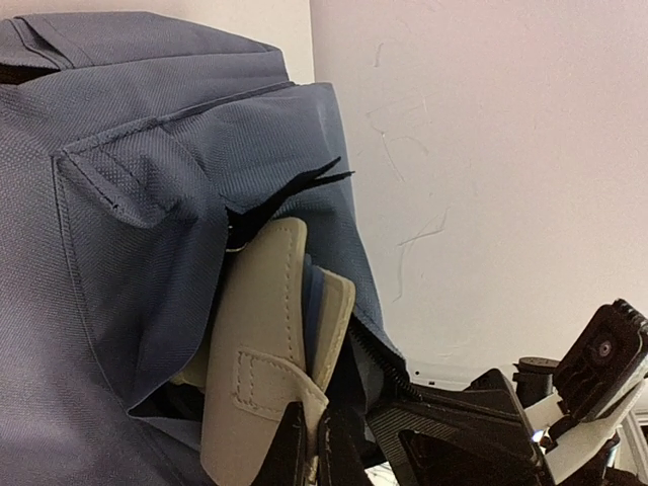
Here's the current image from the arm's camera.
Depth reading at the cream case at pixel (x=263, y=334)? Reply in plain English.
I'd estimate 4.3 in.
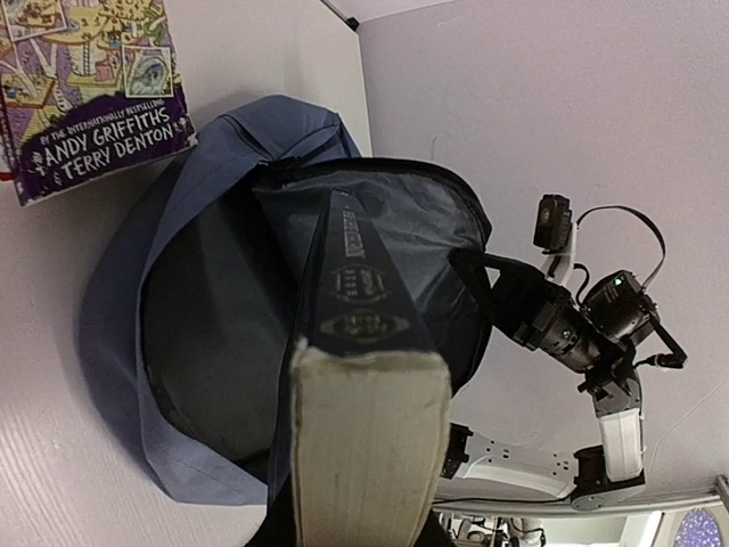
Depth reading at the bag at pixel (x=199, y=285)? Reply in plain English.
I'd estimate 11.6 in.
